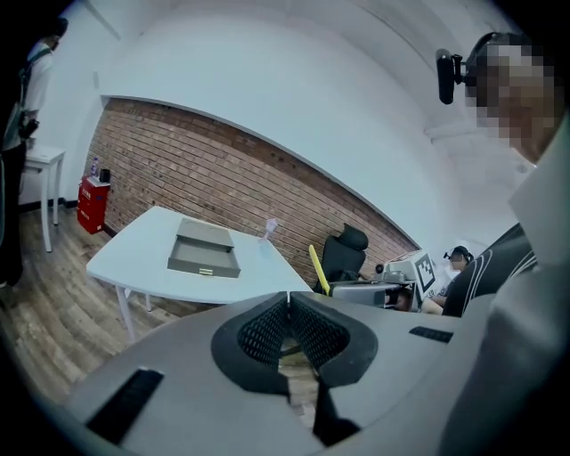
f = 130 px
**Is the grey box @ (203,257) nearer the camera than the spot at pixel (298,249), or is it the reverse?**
the grey box @ (203,257)

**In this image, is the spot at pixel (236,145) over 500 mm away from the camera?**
yes

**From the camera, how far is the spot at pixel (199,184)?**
916 mm

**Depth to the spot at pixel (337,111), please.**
828 mm

